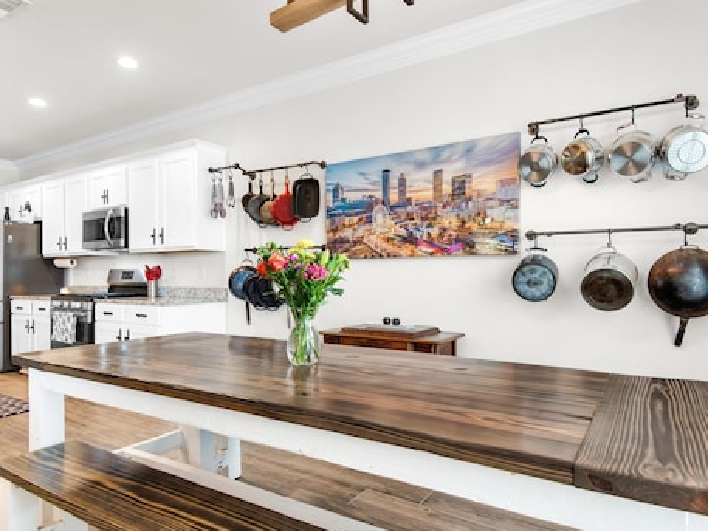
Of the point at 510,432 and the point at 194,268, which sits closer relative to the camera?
the point at 510,432

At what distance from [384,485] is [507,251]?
1563 millimetres

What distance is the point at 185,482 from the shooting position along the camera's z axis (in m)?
1.59

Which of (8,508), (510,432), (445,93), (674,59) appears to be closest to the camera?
(510,432)

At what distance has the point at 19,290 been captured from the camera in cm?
582

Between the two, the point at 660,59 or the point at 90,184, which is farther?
the point at 90,184

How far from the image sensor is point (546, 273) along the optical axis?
9.08ft

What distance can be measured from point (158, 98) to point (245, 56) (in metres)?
1.27

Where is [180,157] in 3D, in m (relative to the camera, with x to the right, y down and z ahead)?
(-1.58, -0.99, 4.47)

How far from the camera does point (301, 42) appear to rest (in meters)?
3.43

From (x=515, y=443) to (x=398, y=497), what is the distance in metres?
1.64

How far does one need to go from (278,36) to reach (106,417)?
304 cm

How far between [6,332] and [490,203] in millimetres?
5716

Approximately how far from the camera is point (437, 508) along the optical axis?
2164 mm

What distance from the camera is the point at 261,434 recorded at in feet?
3.89

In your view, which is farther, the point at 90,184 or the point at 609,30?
the point at 90,184

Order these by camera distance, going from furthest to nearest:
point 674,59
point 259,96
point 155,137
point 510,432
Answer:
1. point 155,137
2. point 259,96
3. point 674,59
4. point 510,432

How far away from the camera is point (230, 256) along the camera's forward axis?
14.9 feet

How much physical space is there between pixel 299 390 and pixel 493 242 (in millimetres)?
2123

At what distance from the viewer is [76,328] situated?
486 centimetres

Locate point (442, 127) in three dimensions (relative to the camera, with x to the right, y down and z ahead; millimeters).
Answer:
(613, -947, 3299)

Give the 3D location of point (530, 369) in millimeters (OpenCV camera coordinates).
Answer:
(568, 334, 1511)

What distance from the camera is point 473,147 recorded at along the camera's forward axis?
3.14 meters
